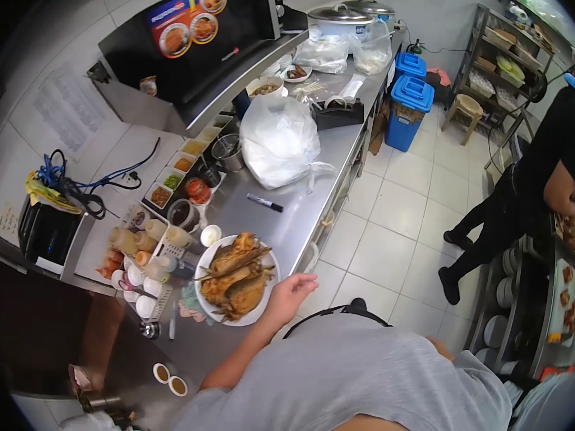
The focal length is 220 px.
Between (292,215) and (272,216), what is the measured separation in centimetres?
6.3

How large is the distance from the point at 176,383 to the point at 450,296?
1.64 m

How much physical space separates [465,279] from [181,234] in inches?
65.93

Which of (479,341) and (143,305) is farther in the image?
(479,341)

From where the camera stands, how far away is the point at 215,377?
0.31 metres

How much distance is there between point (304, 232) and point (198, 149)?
0.50 meters

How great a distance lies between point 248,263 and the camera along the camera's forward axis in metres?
0.57

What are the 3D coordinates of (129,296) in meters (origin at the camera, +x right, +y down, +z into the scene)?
(-0.552, 0.273, 0.578)

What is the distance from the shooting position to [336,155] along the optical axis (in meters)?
0.84

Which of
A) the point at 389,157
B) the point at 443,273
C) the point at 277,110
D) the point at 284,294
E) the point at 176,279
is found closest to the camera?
the point at 284,294

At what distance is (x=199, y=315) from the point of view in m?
0.56

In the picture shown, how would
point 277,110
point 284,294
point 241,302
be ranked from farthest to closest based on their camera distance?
point 277,110, point 241,302, point 284,294

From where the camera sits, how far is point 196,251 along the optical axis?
64.9 centimetres

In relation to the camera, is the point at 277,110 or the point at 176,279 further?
the point at 277,110

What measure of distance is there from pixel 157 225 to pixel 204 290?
8.91 inches

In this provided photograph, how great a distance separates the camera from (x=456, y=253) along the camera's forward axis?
4.095 ft

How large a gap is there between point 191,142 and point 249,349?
769 millimetres

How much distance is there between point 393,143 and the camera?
1687 millimetres

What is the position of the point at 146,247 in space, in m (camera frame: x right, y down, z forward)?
(-0.407, 0.087, 0.534)

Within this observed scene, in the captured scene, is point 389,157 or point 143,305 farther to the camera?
point 389,157

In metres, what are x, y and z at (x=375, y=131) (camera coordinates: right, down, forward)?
(0.790, -0.765, 1.789)

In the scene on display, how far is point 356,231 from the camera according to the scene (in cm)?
150.6

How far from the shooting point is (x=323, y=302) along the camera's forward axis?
52.17 inches
